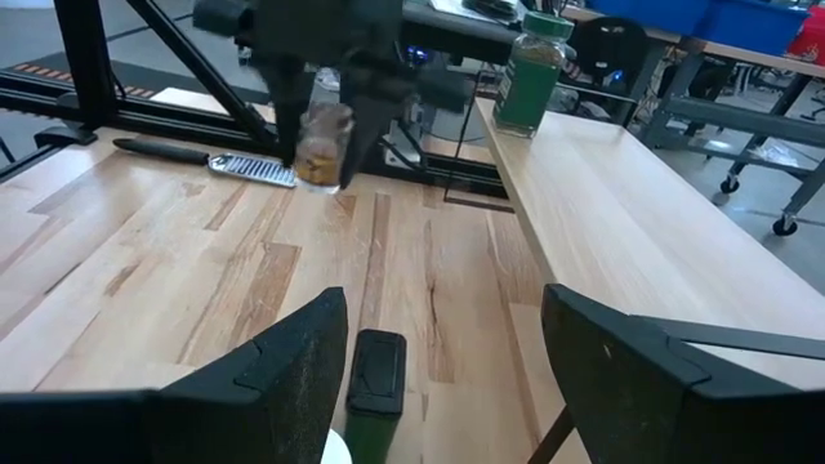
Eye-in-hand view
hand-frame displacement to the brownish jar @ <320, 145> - 72 mm to the left / 11 mm up / 193 mm forward
